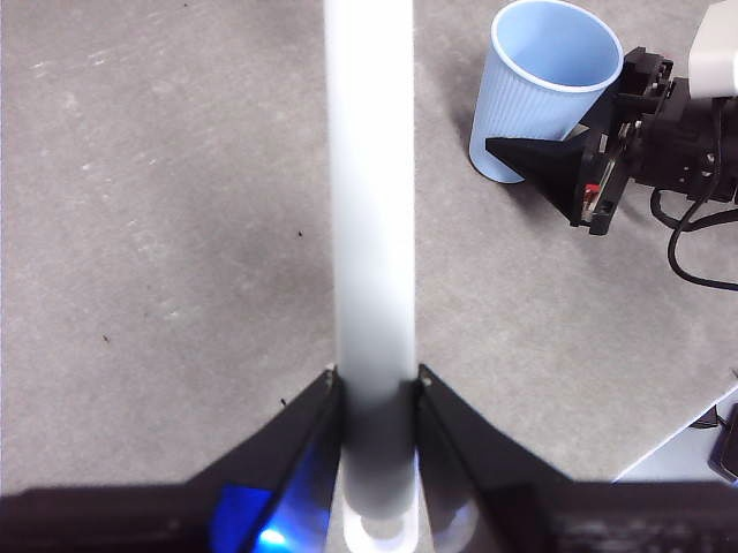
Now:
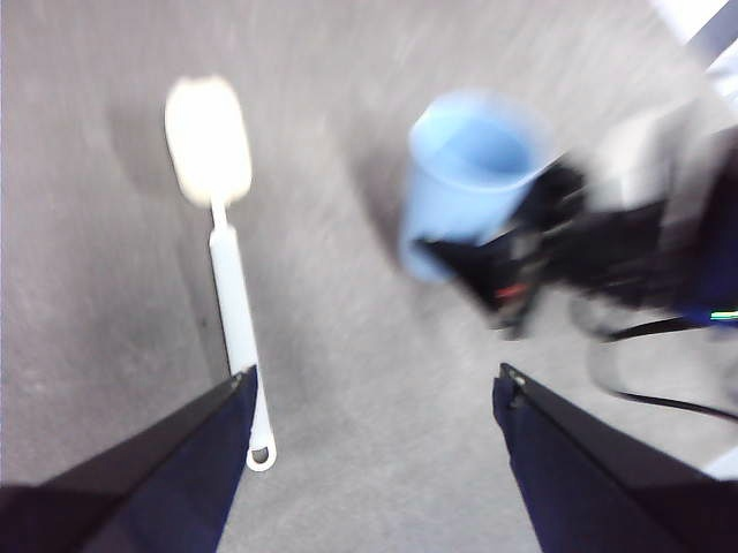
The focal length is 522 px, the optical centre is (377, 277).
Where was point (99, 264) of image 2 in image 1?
[196, 199]
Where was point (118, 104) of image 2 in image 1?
[174, 47]
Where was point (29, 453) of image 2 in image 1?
[181, 369]
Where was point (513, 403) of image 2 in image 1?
on the gripper
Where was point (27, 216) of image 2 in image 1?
[125, 170]
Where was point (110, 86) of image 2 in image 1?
[162, 32]
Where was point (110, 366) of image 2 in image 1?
[228, 286]
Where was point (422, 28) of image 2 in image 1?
out of view
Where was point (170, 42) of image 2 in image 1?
out of view
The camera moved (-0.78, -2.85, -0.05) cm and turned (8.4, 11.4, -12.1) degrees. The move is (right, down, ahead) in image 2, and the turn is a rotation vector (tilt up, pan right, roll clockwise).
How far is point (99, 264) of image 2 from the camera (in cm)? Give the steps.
Match in image 1: (196, 199)
Lens distortion: small
Without the rotation = (196, 199) rotated by (-8.4, -11.4, 12.1) degrees = (89, 222)
Disparity in y = 222 − 264 = -42 px
Pixels from centre = 222 − 277 = -55 px
Depth = (focal length × move down − pixels from centre × move ahead) ÷ disparity = (522 × (-2.85) − (-55) × (-0.05)) ÷ (-42) = (-1487.7 − 2.75) ÷ (-42) = -1490.45 ÷ (-42) = 35.5 cm
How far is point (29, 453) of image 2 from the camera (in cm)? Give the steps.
Match in image 1: (181, 369)
Lens distortion: small
Without the rotation = (181, 369) rotated by (-8.4, -11.4, 12.1) degrees = (15, 403)
Disparity in y = 403 − 453 = -50 px
Pixels from centre = 403 − 277 = 126 px
Depth = (focal length × move down − pixels from centre × move ahead) ÷ disparity = (522 × (-2.85) − 126 × (-0.05)) ÷ (-50) = (-1487.7 − (-6.3)) ÷ (-50) = -1481.4 ÷ (-50) = 29.6 cm
